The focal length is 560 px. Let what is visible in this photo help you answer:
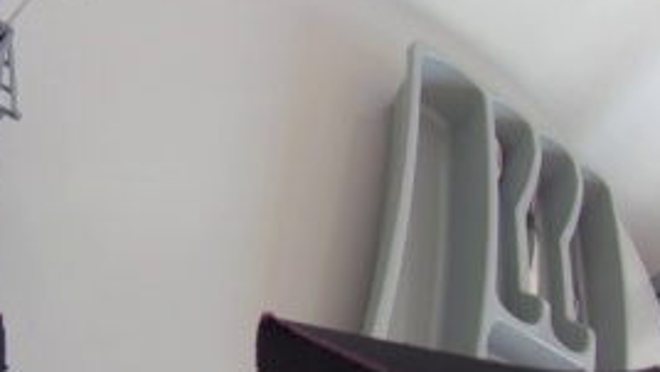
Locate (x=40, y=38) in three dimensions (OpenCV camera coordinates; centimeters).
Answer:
(-20.7, -11.2, 36.1)

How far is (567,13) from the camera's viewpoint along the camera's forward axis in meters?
0.665

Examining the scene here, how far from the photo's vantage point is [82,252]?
29.0 cm

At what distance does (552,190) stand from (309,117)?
0.276 m

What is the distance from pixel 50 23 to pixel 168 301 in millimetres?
236

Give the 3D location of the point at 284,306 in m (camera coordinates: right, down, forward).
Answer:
(-0.026, 0.074, 0.343)

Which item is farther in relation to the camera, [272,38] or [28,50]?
[272,38]

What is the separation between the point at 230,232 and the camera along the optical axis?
0.352 metres

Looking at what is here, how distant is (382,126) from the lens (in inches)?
19.64

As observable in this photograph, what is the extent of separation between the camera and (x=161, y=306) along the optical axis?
299mm

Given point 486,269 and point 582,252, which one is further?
point 582,252

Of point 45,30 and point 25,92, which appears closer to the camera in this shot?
point 25,92

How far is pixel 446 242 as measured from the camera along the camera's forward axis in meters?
0.446

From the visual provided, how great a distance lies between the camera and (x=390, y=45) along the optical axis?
1.944 feet

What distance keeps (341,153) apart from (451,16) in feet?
1.144

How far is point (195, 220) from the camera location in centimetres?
34.3

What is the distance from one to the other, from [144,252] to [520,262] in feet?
1.018

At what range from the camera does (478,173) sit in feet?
1.509

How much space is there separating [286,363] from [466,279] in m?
0.319

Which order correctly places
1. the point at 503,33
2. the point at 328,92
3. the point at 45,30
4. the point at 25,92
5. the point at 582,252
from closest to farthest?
the point at 25,92 → the point at 45,30 → the point at 328,92 → the point at 582,252 → the point at 503,33

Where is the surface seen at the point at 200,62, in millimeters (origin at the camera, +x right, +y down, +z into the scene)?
(-100, -98, 429)

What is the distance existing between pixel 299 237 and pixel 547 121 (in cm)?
50.4

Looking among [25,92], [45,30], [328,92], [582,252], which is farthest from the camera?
[582,252]
